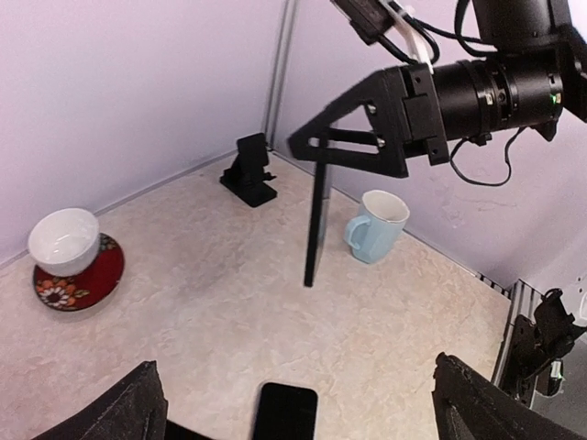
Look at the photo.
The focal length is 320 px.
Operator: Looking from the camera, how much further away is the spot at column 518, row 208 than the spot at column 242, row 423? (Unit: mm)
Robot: 223 millimetres
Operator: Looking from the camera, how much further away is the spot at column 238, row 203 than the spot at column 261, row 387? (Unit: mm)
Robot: 273 millimetres
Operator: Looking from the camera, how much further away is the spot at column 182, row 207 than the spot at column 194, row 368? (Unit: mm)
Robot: 224 millimetres
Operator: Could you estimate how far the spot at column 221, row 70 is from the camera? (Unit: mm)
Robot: 630 millimetres
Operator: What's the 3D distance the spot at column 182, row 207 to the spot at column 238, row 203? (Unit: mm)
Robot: 110 millimetres
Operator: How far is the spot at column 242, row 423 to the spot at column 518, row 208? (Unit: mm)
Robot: 618 millimetres
